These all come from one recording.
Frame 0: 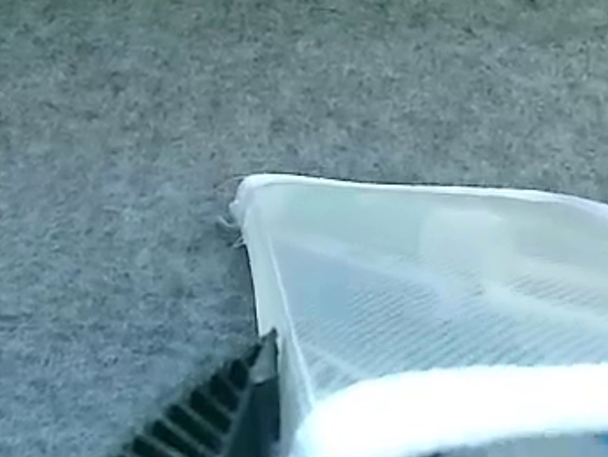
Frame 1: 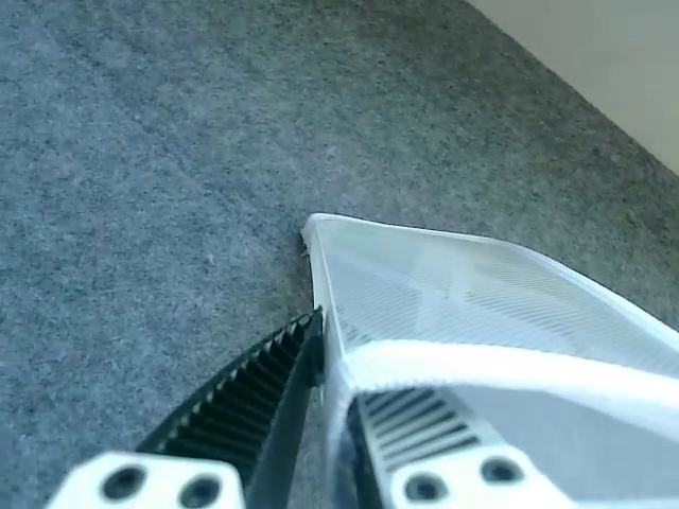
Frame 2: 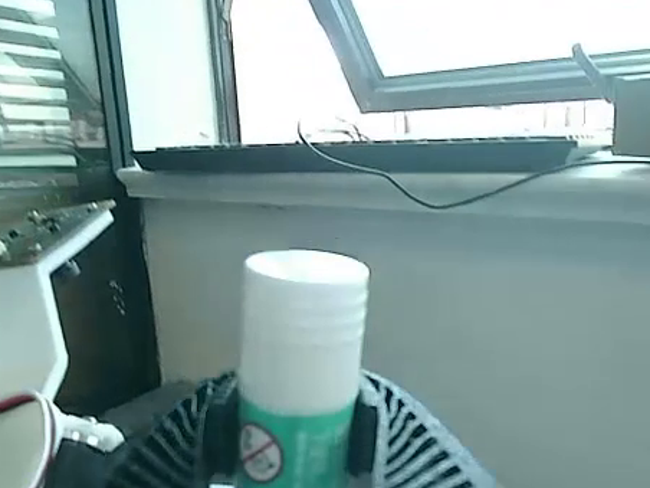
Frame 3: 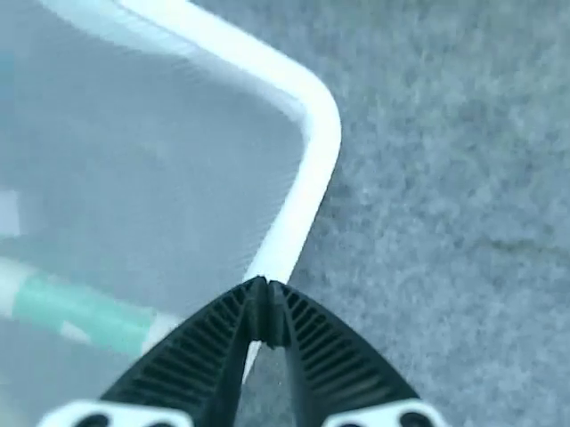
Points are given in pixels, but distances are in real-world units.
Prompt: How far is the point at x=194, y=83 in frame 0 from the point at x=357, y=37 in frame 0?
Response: 7.3 cm.

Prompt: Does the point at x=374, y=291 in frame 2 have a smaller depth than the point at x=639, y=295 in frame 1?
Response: No.

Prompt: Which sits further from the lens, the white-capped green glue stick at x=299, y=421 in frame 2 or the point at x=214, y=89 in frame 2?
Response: The point at x=214, y=89 in frame 2.

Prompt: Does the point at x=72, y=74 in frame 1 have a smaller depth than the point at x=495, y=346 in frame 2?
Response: Yes.

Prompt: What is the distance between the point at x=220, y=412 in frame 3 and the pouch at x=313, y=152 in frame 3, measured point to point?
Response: 8.8 cm.

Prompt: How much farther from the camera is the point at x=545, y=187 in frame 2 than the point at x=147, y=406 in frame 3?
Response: 35.2 cm.

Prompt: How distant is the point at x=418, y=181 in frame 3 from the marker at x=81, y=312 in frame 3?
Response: 13.9 cm.

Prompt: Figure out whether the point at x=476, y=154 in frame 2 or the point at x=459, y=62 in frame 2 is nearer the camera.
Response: The point at x=476, y=154 in frame 2.

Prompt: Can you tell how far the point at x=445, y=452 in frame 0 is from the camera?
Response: 9.9 cm.

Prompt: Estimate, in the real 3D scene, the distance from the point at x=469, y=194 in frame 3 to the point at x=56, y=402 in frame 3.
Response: 17.7 cm.

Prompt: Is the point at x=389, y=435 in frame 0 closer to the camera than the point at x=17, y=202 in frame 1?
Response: Yes.

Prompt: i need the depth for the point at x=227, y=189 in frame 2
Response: 62.4 cm.

